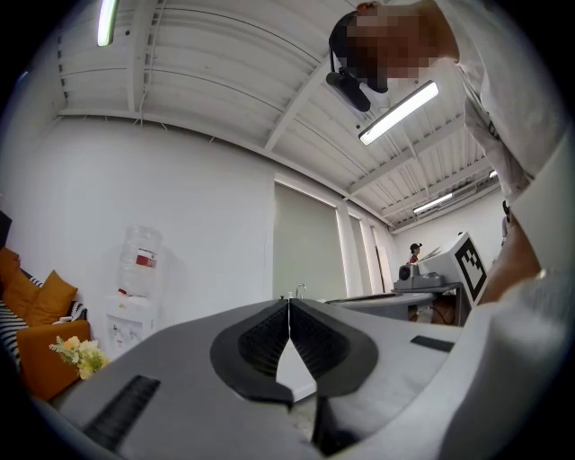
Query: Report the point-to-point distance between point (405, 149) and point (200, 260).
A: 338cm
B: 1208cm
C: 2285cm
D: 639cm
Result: A
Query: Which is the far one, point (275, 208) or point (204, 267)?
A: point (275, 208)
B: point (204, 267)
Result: A
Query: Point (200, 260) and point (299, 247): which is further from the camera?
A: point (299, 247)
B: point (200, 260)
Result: A
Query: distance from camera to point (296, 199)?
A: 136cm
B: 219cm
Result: B
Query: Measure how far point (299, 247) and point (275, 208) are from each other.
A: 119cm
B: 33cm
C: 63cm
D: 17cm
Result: C
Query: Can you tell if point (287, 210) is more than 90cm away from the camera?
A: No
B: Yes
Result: B
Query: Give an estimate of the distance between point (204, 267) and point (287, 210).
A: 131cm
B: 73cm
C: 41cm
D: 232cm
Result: A
